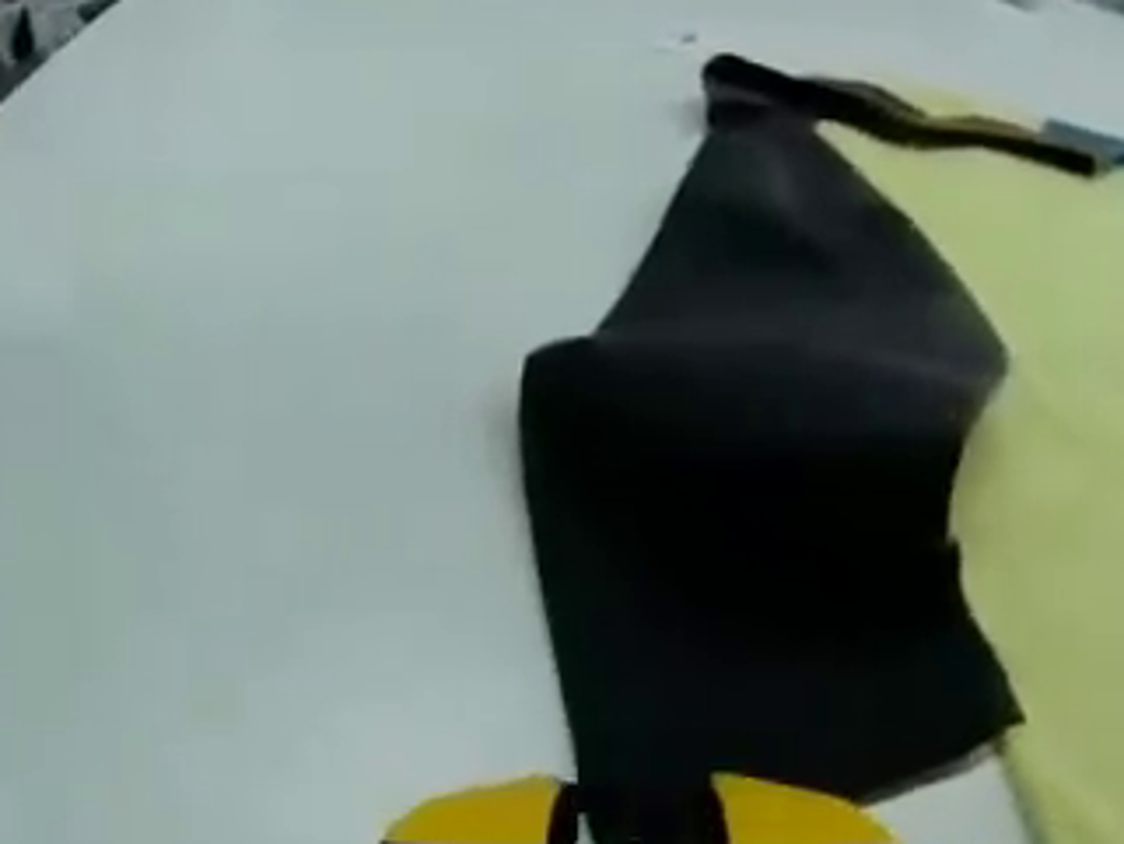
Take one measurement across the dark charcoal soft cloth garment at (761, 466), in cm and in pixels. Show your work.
True size ≈ 9.5 cm
Endpoints: (531, 505), (966, 433)
Size in the image = √((966 - 531)² + (505 - 433)²) = 441 px
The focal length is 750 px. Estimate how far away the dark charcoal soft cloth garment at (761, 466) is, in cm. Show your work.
Distance from the camera = focal length × true size / size in the image = 750 × 9.5 / 441 = 16.2 cm
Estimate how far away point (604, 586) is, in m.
0.151
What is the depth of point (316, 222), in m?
0.235
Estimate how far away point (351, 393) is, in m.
0.182
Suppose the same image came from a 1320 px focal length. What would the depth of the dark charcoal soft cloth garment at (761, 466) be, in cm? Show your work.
Distance from the camera = focal length × true size / size in the image = 1320 × 9.5 / 441 = 28.4 cm
